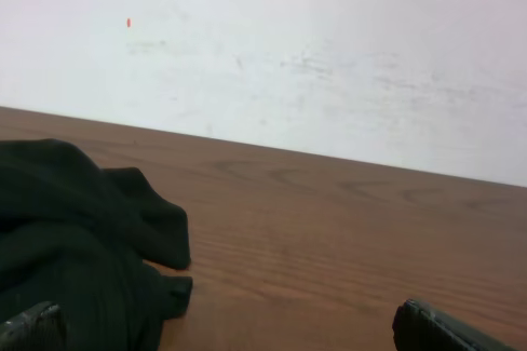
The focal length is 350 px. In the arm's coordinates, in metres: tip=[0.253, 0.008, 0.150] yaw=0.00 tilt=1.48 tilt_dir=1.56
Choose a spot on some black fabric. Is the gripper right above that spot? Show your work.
Black fabric: pixel (21, 228)
Where the gripper would land: below the image
Gap right in the image ≈ -0.155 m
Gap up in the image ≈ 0.164 m
Image right, in the arm's axes = (cos(yaw), sin(yaw)) = (cos(0.00), sin(0.00)) = (1.000, 0.000)
Image up, in the arm's axes = (-sin(yaw), cos(yaw)) = (0.000, 1.000)
Move = gap right × image right + gap up × image up = -0.155 × (1.000, 0.000) + 0.164 × (0.000, 1.000) = (-0.155, 0.164) m
Goal = tip + move = (0.253, 0.008) + (-0.155, 0.164) = (0.098, 0.172) m
Length of the move = √((-0.155)² + 0.164²) = 0.226 m
Lined up (within 0.02 m)? 0.226 ≥ 0.02, so no
